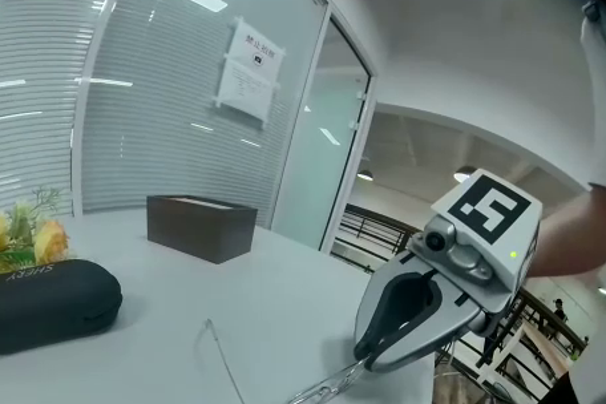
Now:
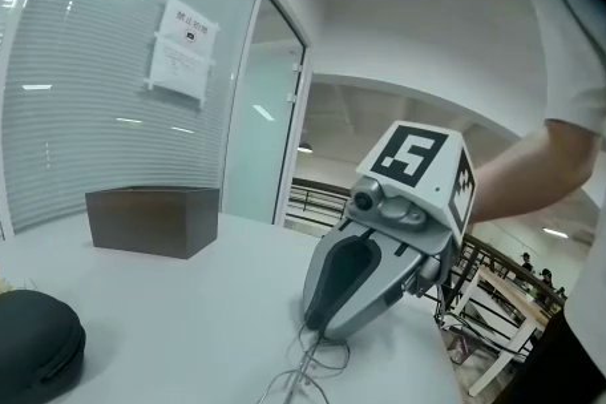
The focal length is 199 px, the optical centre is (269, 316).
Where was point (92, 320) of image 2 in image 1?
[131, 294]
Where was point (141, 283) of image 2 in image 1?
[175, 276]
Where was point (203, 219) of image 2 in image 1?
[238, 234]
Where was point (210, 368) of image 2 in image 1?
[200, 345]
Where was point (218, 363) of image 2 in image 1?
[208, 343]
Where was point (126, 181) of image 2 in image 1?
[188, 186]
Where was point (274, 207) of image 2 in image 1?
[324, 230]
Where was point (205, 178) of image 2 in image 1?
[259, 194]
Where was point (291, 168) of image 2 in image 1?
[346, 194]
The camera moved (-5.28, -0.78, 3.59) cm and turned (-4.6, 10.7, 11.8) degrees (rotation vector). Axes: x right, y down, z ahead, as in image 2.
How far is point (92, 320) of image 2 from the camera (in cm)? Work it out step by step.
In image 1: (131, 294)
Lens distortion: too large to triangulate
Estimated depth ≈ 15.3 cm
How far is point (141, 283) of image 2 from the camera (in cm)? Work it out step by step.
In image 1: (175, 276)
Lens distortion: too large to triangulate
Estimated depth ≈ 21.5 cm
